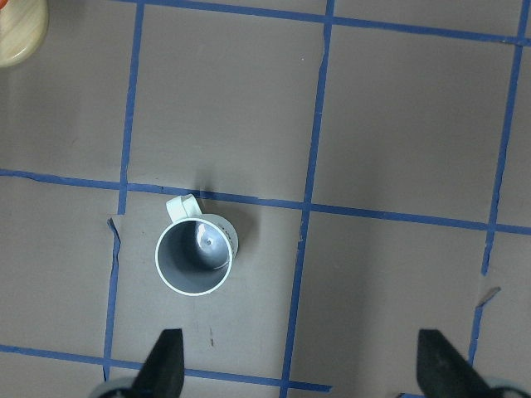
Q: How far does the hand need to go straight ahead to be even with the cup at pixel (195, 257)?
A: 33.6 cm
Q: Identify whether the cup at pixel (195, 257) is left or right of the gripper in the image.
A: Left
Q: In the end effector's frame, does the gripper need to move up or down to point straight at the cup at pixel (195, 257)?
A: Down
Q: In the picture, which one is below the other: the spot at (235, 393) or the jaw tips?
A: The spot at (235, 393)
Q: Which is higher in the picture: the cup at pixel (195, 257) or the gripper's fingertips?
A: The cup at pixel (195, 257)
